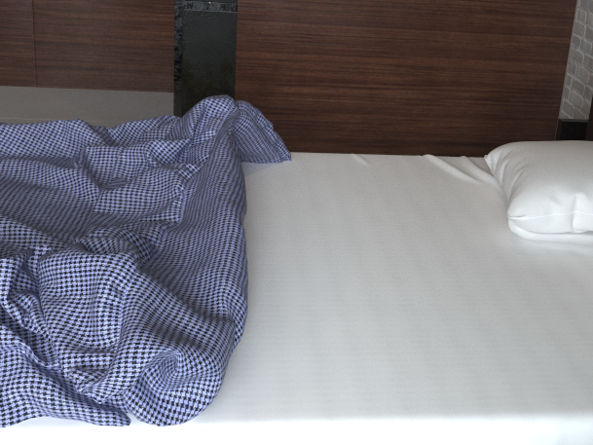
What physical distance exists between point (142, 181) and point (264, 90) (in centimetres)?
176

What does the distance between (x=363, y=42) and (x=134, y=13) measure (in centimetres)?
165

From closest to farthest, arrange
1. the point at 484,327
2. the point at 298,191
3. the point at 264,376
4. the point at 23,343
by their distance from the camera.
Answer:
the point at 23,343 < the point at 264,376 < the point at 484,327 < the point at 298,191

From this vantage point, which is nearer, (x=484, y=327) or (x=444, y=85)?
(x=484, y=327)

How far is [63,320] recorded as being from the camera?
1.48 metres

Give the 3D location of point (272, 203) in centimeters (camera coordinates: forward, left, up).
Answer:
(238, 7, 5)

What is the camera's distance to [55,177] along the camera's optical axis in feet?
7.26

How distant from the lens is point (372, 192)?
2489mm

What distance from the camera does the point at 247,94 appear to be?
3.79 metres

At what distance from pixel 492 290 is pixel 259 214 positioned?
2.19ft

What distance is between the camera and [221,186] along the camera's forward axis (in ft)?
6.46

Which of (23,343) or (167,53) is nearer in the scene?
(23,343)

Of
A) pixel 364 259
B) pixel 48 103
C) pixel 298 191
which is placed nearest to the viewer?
pixel 364 259

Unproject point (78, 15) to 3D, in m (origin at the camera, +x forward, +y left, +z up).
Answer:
(4.80, 1.20, 1.15)

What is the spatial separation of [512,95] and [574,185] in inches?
71.2

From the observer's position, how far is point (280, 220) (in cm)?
227

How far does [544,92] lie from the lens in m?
3.89

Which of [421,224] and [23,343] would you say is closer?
[23,343]

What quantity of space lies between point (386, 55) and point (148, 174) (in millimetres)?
1911

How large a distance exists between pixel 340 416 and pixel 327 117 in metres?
2.49

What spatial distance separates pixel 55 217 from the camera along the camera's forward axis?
203cm

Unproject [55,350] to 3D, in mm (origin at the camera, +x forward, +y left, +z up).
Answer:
(1441, 384, -203)

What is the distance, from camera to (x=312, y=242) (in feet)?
7.04
